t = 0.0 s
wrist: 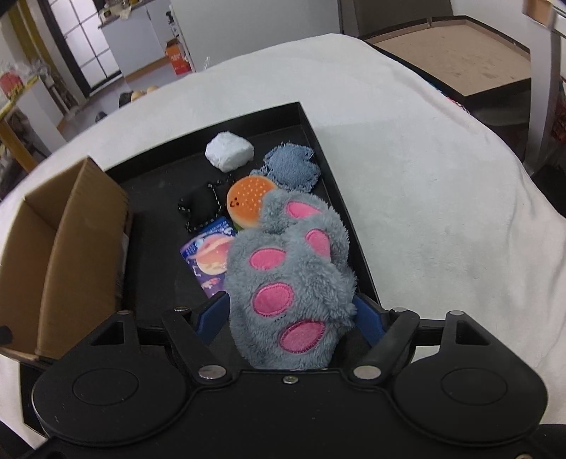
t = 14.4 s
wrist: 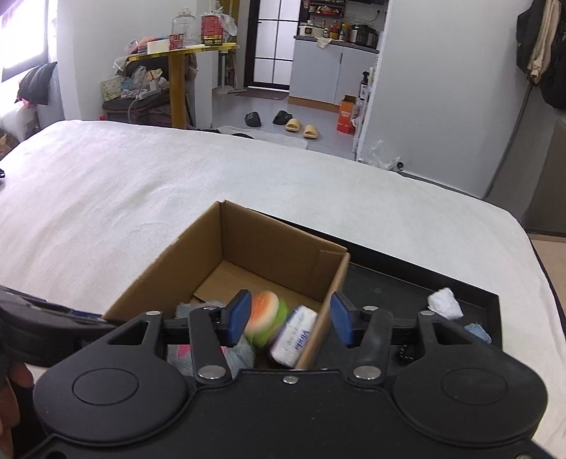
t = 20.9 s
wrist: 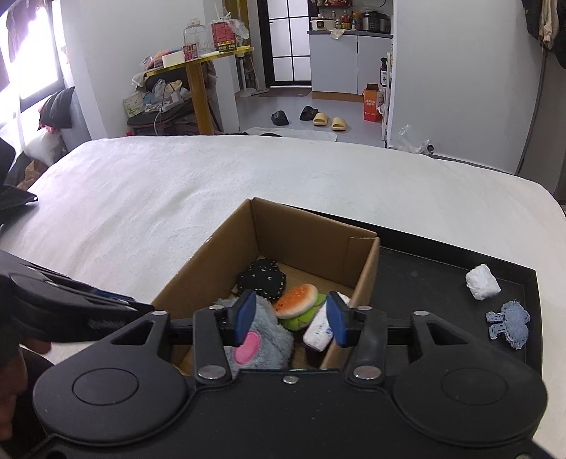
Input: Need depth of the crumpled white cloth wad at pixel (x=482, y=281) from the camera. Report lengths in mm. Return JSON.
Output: {"result_mm": 258}
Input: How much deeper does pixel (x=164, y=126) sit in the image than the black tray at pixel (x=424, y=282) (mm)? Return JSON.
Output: {"result_mm": 907}
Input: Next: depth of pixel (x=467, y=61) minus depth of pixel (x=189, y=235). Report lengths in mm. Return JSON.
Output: {"result_mm": 507}
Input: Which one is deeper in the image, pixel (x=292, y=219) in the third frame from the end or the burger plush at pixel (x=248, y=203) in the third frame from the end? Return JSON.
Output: {"result": "burger plush at pixel (x=248, y=203) in the third frame from the end"}
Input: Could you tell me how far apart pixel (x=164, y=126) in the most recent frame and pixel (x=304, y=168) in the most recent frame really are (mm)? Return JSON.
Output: {"result_mm": 1055}
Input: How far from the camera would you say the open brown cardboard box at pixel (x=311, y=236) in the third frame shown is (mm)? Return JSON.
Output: {"result_mm": 285}
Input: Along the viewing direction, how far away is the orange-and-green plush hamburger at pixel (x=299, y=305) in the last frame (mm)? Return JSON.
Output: {"result_mm": 233}
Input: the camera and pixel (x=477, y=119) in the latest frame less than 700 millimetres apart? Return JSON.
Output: {"result": false}
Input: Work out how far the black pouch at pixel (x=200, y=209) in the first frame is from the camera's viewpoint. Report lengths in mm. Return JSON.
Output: {"result_mm": 244}
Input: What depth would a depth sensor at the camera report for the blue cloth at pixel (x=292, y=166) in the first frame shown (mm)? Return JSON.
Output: {"result_mm": 247}
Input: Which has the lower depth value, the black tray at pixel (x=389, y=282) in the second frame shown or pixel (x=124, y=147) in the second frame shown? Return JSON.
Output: {"result": "black tray at pixel (x=389, y=282) in the second frame shown"}
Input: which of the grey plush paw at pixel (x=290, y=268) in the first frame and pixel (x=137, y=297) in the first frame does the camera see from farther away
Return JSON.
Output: {"result": "pixel (x=137, y=297) in the first frame"}
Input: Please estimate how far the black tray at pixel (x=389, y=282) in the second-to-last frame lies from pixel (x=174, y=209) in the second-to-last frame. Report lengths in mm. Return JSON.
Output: {"result_mm": 363}
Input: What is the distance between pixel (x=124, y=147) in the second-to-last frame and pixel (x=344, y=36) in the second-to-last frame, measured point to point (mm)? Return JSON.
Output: {"result_mm": 2505}
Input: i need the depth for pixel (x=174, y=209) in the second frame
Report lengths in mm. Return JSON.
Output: {"result_mm": 425}
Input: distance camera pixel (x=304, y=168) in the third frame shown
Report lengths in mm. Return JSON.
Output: {"result_mm": 551}
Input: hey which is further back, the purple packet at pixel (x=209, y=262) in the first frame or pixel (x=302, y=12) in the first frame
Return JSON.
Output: {"result": "pixel (x=302, y=12) in the first frame"}
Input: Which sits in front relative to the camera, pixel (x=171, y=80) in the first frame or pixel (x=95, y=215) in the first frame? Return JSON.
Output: {"result": "pixel (x=95, y=215) in the first frame"}
